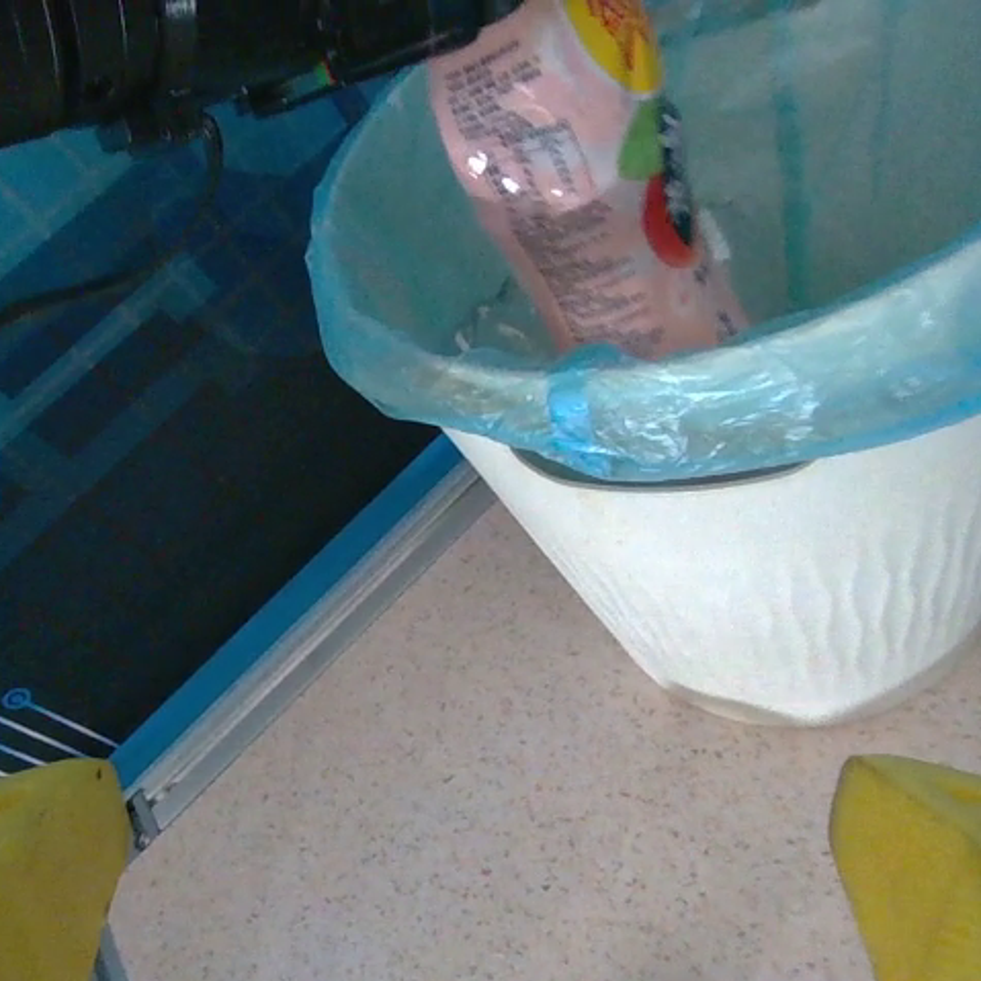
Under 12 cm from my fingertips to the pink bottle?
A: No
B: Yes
A
